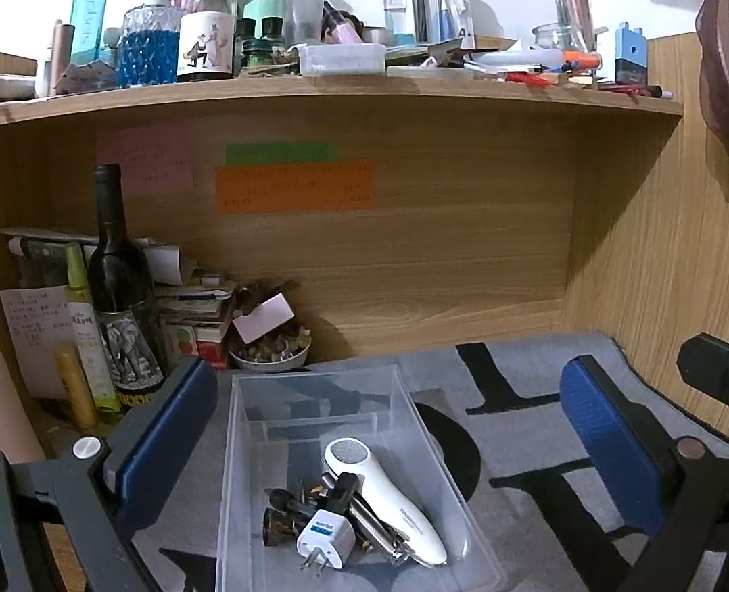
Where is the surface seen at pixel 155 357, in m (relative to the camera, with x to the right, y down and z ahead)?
(-0.212, 0.067, 0.384)

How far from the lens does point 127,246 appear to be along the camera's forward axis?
35.4cm

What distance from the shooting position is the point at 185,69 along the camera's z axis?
0.289 m

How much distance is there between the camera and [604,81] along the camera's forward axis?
1.289ft

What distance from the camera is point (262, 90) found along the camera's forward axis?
28.0 cm

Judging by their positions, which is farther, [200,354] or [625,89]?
[200,354]

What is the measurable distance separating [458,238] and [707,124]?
373 millimetres

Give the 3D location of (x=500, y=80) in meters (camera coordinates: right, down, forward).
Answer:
(0.115, -0.181, 0.305)

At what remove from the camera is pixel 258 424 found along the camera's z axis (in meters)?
0.406

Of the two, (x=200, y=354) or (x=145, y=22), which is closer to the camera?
(x=145, y=22)

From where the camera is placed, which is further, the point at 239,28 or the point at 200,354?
the point at 200,354

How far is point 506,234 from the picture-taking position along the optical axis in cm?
58.5

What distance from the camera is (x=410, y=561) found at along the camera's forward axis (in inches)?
10.80

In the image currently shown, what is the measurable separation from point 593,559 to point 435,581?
12.6cm

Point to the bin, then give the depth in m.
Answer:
(255, 515), 0.316 m

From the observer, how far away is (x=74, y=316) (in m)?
0.368

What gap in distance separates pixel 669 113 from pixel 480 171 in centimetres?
27.5

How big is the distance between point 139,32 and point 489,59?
0.335 m
